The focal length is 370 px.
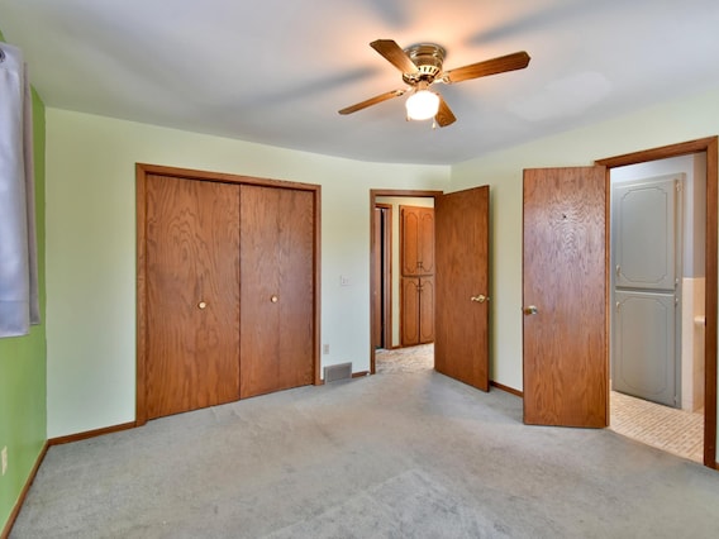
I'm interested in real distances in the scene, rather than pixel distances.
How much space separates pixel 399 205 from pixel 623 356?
10.3 feet

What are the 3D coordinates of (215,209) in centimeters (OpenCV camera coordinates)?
(-123, -51, 318)

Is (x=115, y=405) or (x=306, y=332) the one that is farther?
(x=306, y=332)

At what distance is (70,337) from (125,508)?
4.26 feet

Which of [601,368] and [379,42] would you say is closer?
[379,42]

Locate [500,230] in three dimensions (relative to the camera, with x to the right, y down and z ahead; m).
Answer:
(1.38, -0.38, 3.63)

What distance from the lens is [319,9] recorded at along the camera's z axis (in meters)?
1.53

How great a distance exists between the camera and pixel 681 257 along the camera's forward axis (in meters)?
3.17

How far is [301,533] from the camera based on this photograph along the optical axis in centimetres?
173

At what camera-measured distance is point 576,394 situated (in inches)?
110

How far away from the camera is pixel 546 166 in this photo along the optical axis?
10.4ft

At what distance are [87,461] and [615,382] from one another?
4403 mm

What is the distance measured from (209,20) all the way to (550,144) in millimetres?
2745

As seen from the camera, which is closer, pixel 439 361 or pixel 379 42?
pixel 379 42

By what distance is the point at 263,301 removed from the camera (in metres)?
3.48

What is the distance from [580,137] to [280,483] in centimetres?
327

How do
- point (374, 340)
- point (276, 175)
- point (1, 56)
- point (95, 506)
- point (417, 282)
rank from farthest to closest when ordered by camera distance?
point (417, 282)
point (374, 340)
point (276, 175)
point (95, 506)
point (1, 56)

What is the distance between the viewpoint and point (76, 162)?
8.54 ft

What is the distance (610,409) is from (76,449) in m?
4.12

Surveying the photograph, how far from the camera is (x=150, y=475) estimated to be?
221 centimetres

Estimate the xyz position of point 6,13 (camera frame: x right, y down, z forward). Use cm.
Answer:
(-148, -108, 157)

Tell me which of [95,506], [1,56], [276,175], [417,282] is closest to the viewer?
[1,56]

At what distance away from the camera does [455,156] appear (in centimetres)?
377
